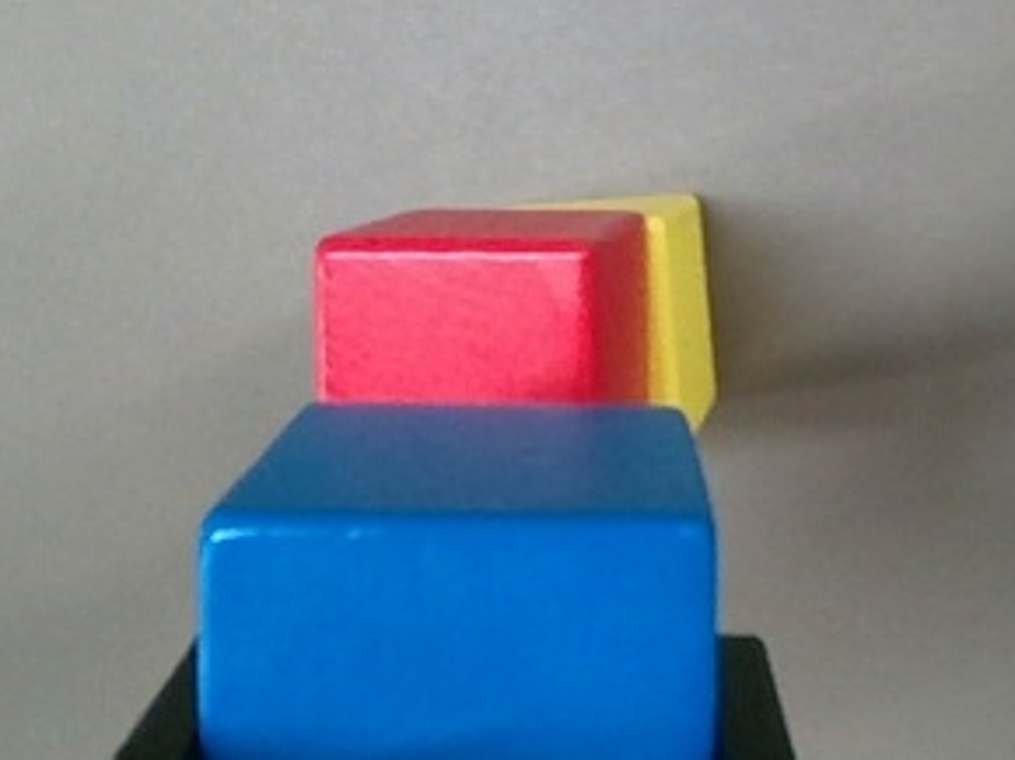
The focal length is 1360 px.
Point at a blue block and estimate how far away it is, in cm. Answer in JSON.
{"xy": [453, 688], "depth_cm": 12.9}
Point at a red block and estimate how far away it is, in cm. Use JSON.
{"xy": [446, 302], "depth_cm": 18.4}
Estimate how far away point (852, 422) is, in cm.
31.4
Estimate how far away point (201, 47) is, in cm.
34.3
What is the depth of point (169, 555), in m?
0.362
